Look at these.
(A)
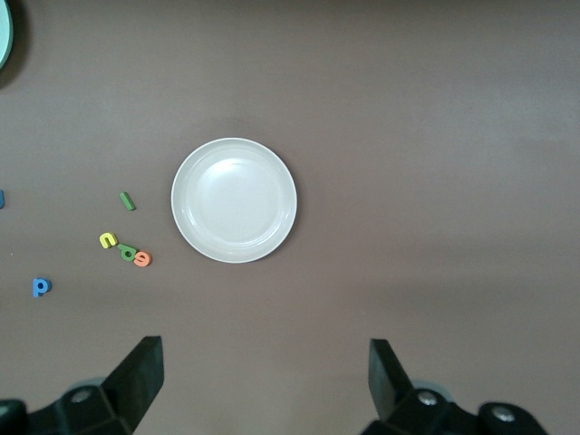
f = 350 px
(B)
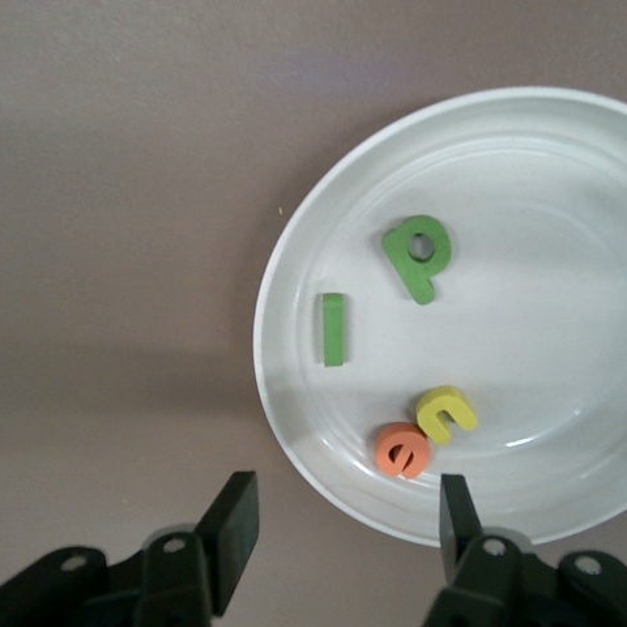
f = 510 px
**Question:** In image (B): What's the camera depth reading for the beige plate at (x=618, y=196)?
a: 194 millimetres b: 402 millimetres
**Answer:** a

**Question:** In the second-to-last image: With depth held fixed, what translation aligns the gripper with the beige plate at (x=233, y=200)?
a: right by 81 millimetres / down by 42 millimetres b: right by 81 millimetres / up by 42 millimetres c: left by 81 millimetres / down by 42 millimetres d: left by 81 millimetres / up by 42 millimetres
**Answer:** d

